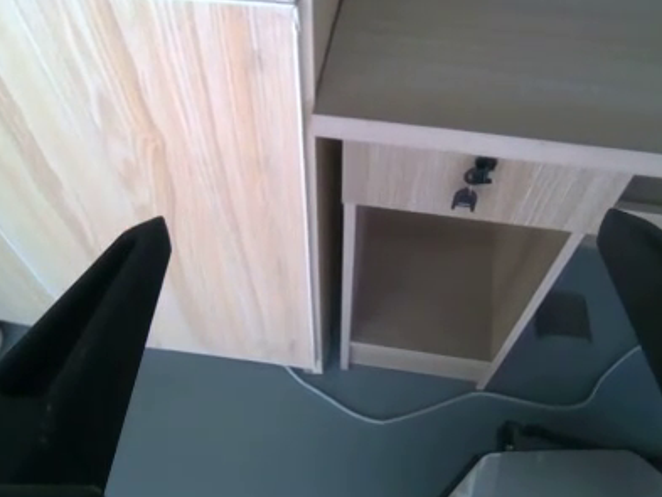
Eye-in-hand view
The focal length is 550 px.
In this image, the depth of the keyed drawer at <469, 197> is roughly 59 cm.
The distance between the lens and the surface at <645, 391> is 112 cm.
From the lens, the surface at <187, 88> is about 53 cm away.
